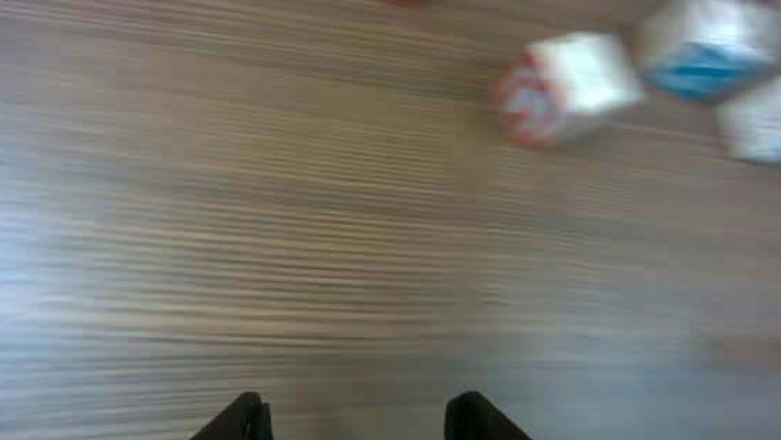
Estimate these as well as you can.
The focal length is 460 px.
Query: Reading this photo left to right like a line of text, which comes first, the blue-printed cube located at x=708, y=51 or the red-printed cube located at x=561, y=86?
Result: the red-printed cube
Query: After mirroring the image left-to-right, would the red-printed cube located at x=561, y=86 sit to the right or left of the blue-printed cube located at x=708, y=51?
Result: right
